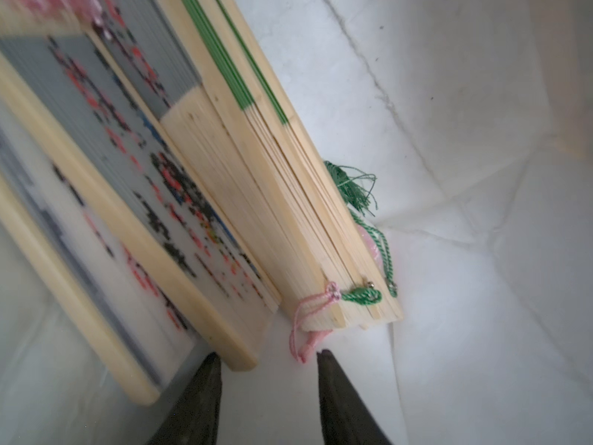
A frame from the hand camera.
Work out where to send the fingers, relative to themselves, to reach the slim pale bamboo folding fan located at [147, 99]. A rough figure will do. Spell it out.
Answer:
forty-five millimetres left, eighty-four millimetres up, thirty-three millimetres forward
